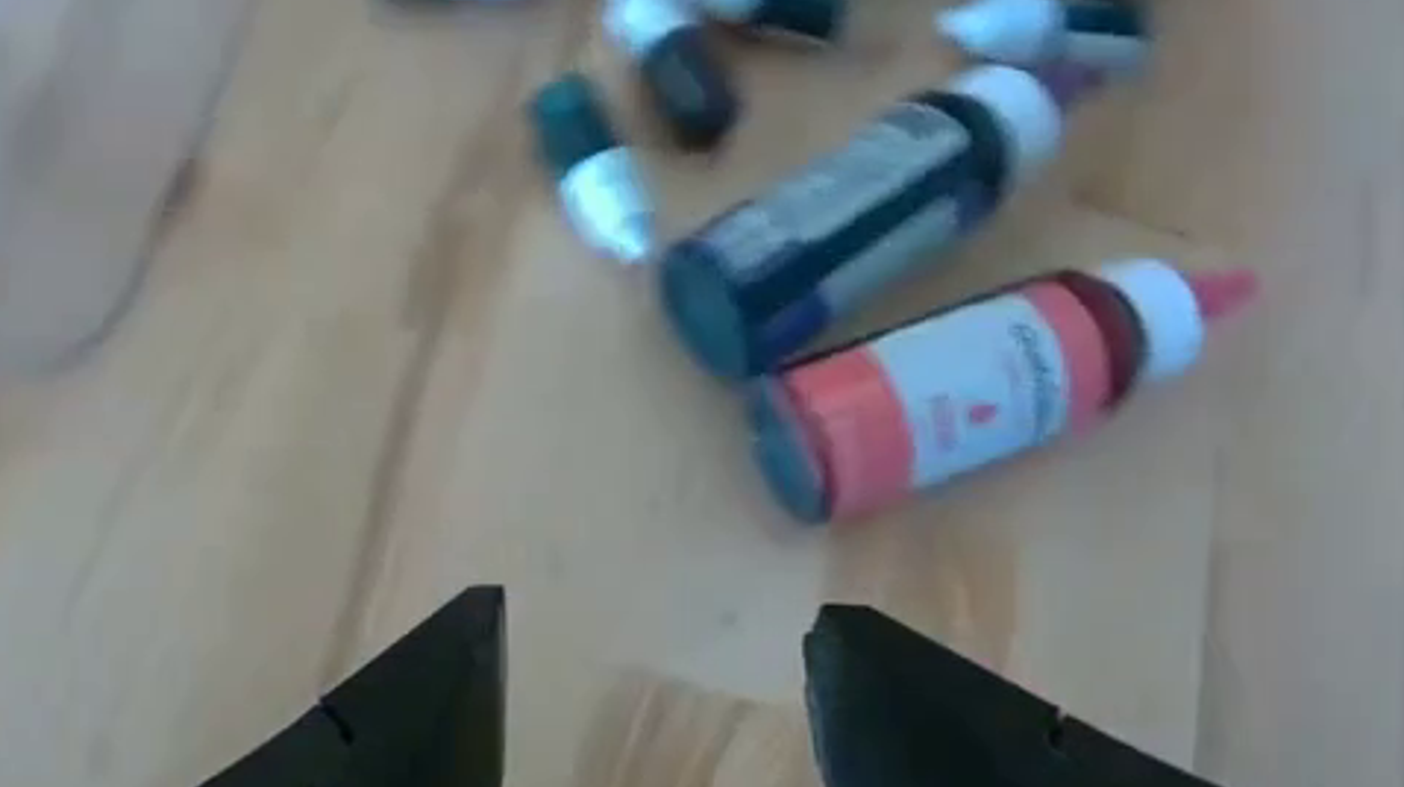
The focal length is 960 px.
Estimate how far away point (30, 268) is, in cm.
22.5
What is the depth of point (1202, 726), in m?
0.21
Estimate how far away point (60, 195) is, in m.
0.23
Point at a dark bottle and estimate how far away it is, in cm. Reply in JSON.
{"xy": [853, 224], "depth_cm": 20.0}
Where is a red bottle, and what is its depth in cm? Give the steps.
Location: (970, 394)
Edges: (977, 300), (1030, 447)
Size in the image = √((1030 − 977)² + (447 − 300)²) = 156 px
Real size ≈ 3.3 cm
Depth = focal length × real size / size in the image = 960 × 3.3 / 156 = 20.3 cm
